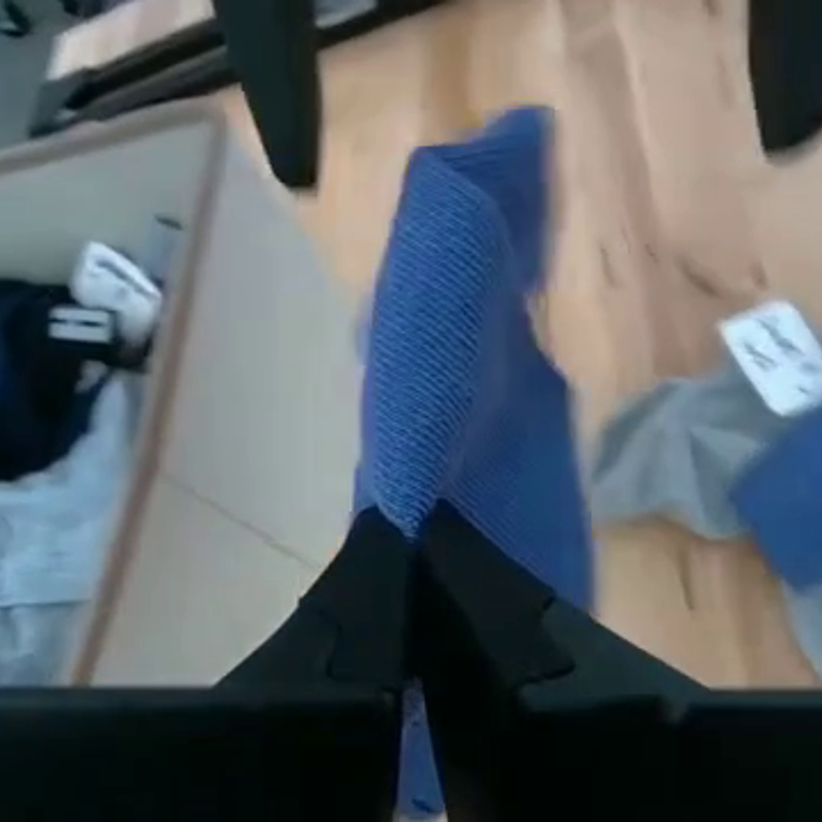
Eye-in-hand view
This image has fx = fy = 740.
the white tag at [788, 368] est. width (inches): 1.4
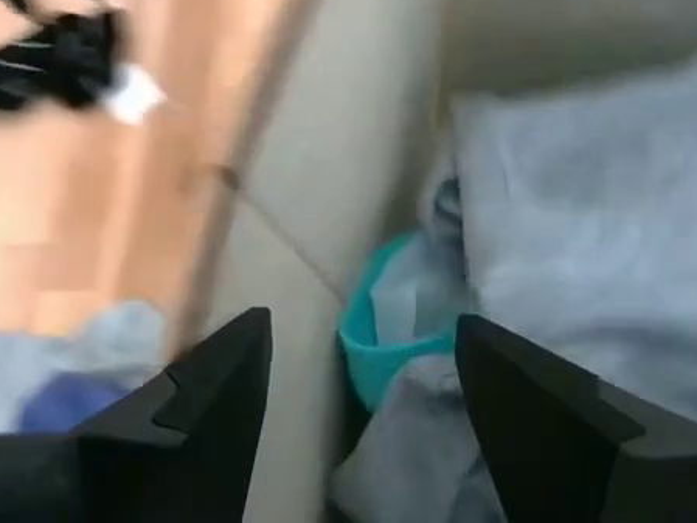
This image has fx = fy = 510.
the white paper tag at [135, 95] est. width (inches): 1.6
